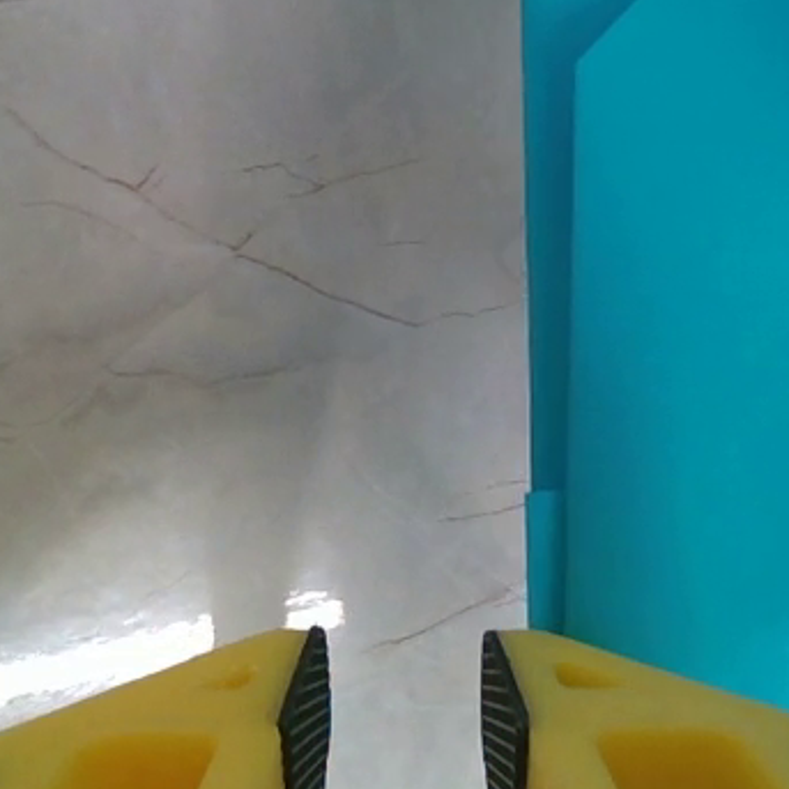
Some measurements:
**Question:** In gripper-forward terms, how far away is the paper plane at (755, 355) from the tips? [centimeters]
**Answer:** 1.1 centimeters

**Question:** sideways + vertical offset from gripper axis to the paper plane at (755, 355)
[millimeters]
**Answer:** 35 millimeters right and 31 millimeters up

